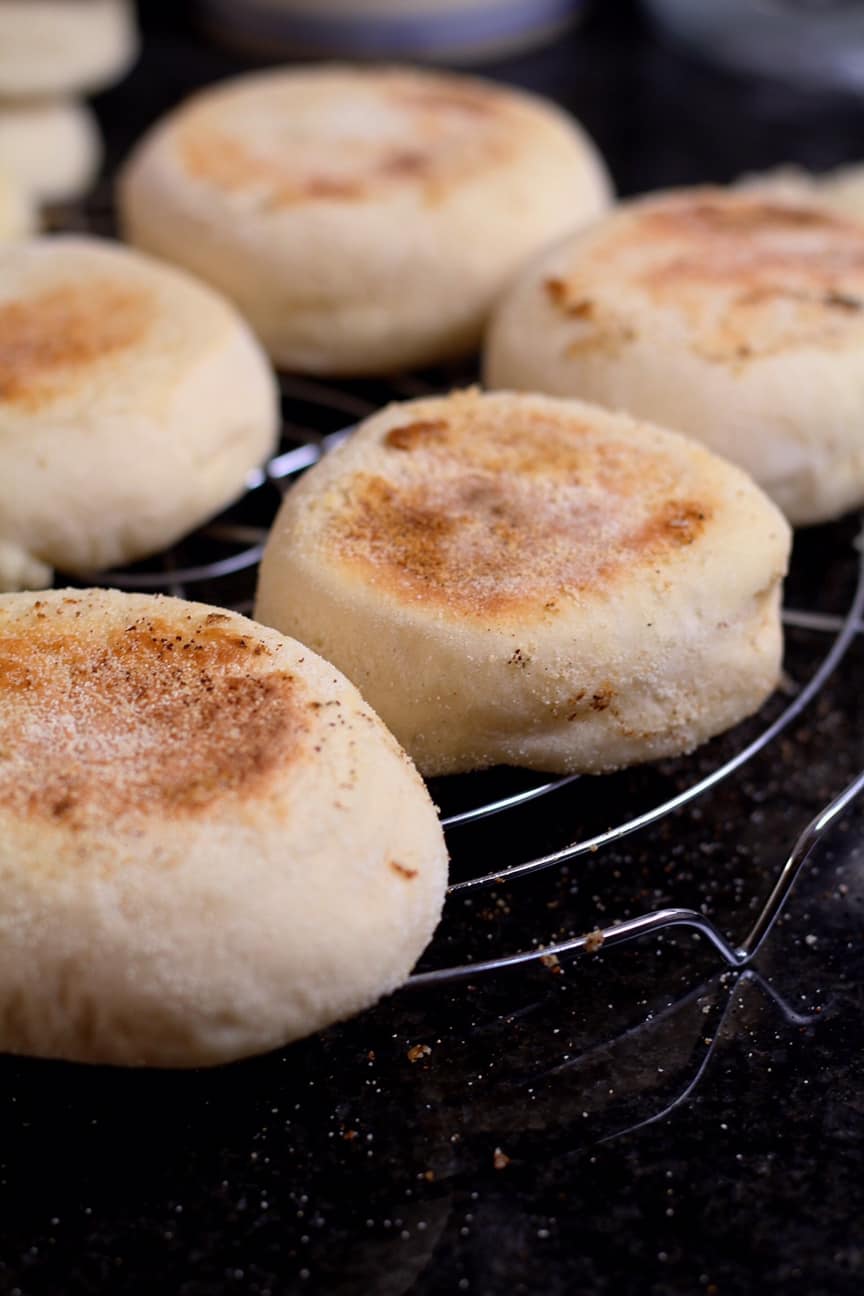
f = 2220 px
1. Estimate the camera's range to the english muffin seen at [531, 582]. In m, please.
0.371 m
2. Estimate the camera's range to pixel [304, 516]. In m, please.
0.389 m
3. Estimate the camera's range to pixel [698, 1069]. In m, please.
0.350 m
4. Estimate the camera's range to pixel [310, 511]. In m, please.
0.389 m
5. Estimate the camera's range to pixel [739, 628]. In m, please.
0.383 m
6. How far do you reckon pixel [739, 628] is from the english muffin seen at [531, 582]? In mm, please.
39 mm
